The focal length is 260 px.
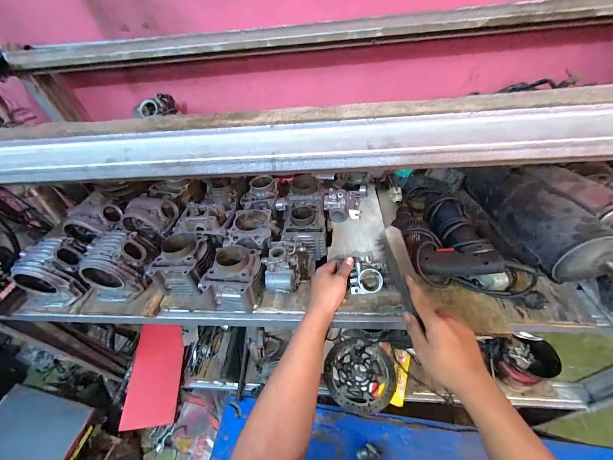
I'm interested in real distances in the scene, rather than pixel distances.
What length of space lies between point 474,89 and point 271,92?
59.8 cm

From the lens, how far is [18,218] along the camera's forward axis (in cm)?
70.1

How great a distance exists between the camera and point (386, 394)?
2.882ft

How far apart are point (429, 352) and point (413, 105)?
0.327 meters

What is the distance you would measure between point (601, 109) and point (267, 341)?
0.876 m

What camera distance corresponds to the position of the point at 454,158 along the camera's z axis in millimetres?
227

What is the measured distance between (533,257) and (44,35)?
126.0 cm

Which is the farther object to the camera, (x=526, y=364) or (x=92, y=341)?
(x=92, y=341)

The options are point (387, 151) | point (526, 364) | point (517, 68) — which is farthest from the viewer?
point (526, 364)

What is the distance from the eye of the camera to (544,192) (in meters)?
0.509

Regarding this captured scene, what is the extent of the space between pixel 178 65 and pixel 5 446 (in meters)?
1.496

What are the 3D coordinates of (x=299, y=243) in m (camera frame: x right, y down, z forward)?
(-0.015, 0.031, 0.580)

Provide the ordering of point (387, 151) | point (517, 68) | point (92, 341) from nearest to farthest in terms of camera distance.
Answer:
point (387, 151)
point (517, 68)
point (92, 341)

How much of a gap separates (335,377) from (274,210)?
663 mm

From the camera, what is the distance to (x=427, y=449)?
76.7cm

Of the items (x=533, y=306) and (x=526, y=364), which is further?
(x=526, y=364)

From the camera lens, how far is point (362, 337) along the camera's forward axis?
1.025m

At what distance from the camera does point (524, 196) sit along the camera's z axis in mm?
523

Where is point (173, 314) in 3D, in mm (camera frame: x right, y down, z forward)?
(-283, 178, 550)

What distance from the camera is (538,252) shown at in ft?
1.581

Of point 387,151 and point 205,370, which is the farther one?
point 205,370

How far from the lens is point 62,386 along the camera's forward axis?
1.289 meters

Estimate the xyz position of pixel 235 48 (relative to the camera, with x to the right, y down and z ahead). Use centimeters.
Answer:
(-16.7, -42.6, 60.7)
